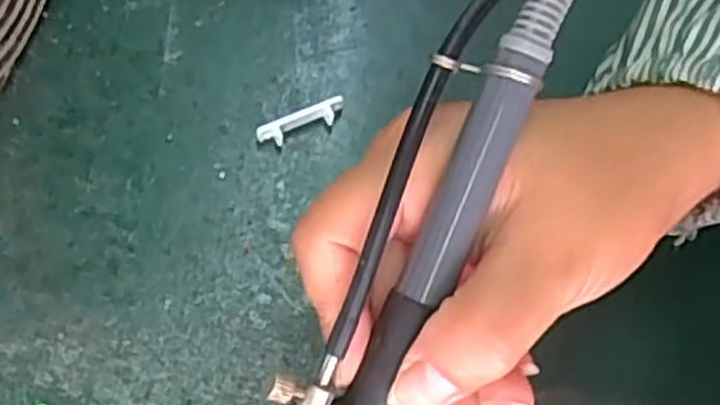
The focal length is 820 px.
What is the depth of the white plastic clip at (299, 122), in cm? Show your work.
Edges: (256, 142), (343, 108)
Actual size ~ 3.7 cm
Size in pixels = sqrt((343 - 256)**2 + (142 - 108)**2) = 93 px
Distance = focal length * actual size / size in pixels = 820 * 3.7 / 93 = 32.6 cm
